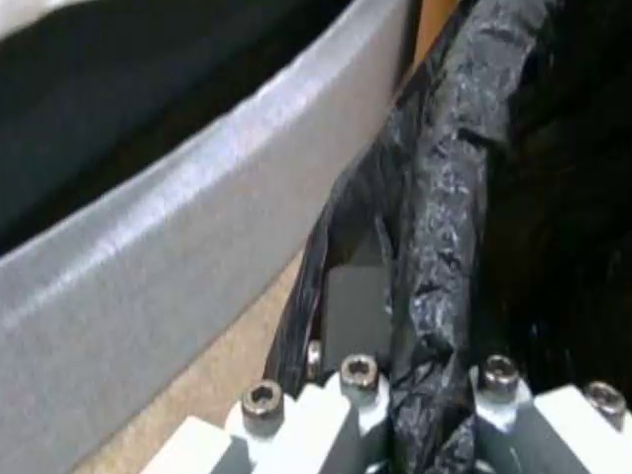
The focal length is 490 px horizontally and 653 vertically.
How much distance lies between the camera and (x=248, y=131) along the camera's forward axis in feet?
1.624

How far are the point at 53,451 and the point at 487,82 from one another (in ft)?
1.524

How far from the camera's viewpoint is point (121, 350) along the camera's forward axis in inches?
17.93

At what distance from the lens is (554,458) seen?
7.7 cm

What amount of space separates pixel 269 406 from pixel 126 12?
0.378 meters

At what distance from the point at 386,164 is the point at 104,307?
0.347 metres

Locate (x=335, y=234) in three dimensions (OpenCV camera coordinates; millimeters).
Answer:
(6, -1, 149)

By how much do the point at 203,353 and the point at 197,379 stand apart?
25 mm

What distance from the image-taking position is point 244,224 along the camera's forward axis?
20.49 inches

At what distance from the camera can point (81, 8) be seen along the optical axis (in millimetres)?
371

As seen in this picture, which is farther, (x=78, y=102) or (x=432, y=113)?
(x=78, y=102)

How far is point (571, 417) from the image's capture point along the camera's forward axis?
0.078 metres

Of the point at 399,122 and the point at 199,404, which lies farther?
the point at 199,404

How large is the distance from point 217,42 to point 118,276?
0.655ft

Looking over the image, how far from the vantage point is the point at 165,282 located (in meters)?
0.463

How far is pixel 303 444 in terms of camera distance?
0.081m

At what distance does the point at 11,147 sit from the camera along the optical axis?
1.210 feet

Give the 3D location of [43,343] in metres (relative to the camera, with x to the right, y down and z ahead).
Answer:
(-0.212, 0.063, 0.389)

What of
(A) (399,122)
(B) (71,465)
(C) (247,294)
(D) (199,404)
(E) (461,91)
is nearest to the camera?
(E) (461,91)

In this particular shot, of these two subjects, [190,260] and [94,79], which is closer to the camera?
[94,79]

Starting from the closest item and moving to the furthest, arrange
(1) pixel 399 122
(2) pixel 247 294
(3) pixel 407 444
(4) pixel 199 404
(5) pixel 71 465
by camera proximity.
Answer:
(3) pixel 407 444, (1) pixel 399 122, (5) pixel 71 465, (4) pixel 199 404, (2) pixel 247 294

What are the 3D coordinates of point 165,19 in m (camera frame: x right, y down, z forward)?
(-0.130, -0.143, 0.437)
